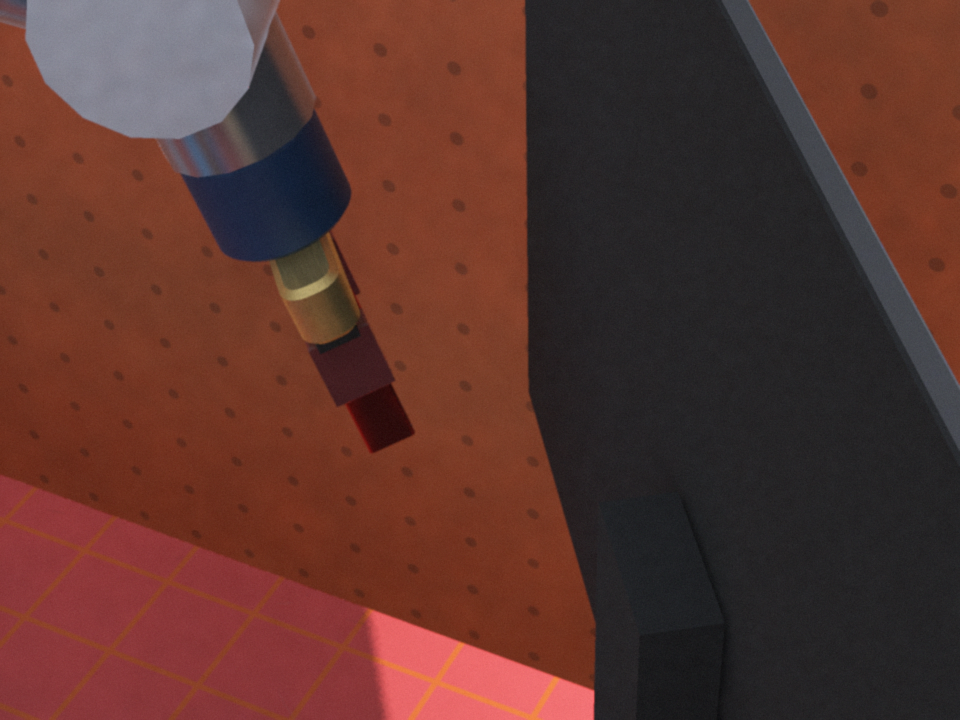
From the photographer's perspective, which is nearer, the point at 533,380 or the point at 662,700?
the point at 662,700

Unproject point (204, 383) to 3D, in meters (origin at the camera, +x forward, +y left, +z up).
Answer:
(1.207, 0.170, -0.014)

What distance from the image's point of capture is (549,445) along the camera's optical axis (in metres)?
0.872

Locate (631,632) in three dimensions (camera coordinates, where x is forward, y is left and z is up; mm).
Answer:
(571, -44, -79)

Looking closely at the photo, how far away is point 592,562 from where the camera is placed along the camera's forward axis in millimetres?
794

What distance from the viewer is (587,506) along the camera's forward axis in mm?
788

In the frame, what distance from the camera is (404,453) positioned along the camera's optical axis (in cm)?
116.0

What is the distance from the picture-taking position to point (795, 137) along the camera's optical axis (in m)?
0.441

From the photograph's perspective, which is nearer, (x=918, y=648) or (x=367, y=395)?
(x=918, y=648)

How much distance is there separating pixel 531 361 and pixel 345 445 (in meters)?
0.309

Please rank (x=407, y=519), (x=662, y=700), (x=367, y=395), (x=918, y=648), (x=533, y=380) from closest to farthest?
(x=918, y=648), (x=662, y=700), (x=367, y=395), (x=533, y=380), (x=407, y=519)

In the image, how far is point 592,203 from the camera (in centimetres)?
69.3

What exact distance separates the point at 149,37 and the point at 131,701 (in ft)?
1.106

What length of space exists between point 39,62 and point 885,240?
0.400 metres

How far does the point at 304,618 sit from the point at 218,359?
0.932ft

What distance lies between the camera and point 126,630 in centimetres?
93.9

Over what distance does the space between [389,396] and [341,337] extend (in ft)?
0.176

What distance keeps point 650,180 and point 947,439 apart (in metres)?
0.241

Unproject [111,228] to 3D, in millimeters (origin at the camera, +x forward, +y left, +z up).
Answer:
(1159, 218, 78)

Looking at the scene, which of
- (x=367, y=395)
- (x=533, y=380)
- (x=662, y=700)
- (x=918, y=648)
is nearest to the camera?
(x=918, y=648)

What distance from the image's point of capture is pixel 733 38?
47.8cm

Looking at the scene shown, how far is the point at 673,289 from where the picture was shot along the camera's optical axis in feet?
1.902

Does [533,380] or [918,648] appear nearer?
[918,648]
